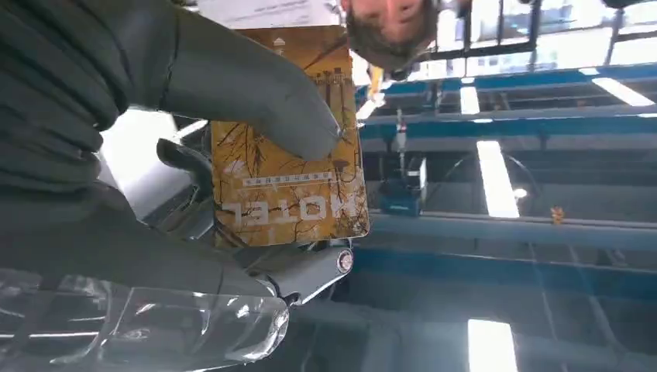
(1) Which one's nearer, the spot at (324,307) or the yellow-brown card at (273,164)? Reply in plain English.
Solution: In the comparison between the spot at (324,307) and the yellow-brown card at (273,164), the closer to the camera is the yellow-brown card at (273,164).
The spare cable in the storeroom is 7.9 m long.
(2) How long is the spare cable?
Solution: 7.9 m
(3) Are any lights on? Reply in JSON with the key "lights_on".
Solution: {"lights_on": true}
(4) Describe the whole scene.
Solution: A dark gripper holds a yellow-brown card with white lettering in an indoor space. The view is upside down, with part of a person's face at the top edge. Bright ceiling lights and blue beams fill the right side.
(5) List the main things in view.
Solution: Gripper, card, person, lights, overhead beams
